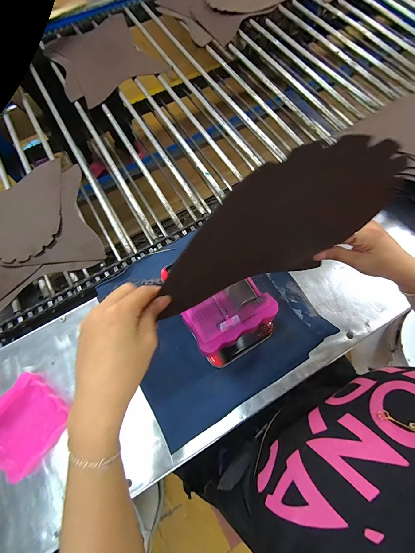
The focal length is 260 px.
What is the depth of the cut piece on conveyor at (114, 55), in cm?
72.4
